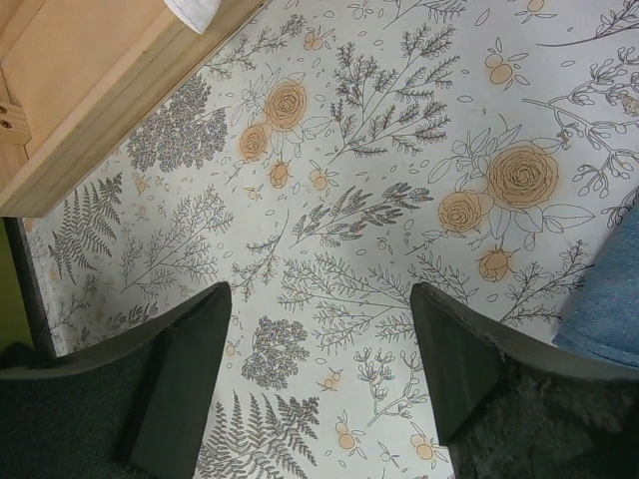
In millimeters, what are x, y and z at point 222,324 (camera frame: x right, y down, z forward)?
(-36, 29, 141)

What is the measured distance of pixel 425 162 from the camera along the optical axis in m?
0.261

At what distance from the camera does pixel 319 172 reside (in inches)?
11.71

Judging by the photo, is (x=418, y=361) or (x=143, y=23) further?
(x=143, y=23)

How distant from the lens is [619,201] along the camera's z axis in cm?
21.2

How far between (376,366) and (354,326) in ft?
0.104

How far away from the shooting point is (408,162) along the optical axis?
266mm

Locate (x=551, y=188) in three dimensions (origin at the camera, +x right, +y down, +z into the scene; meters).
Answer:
(0.134, -0.033, 0.227)

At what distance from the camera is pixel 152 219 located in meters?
0.381

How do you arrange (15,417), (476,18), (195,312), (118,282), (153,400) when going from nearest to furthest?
(15,417) → (153,400) → (195,312) → (476,18) → (118,282)

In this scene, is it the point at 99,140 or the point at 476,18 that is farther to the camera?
the point at 99,140

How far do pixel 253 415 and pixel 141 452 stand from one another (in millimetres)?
268

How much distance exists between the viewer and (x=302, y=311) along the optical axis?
0.304 metres

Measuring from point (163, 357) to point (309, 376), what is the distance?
0.228 m

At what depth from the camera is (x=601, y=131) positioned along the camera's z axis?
0.216 metres

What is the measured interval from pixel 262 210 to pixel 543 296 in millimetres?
211

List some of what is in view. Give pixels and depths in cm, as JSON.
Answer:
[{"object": "folded blue cloth", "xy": [609, 310], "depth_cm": 19.5}]

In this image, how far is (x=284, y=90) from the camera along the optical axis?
312mm
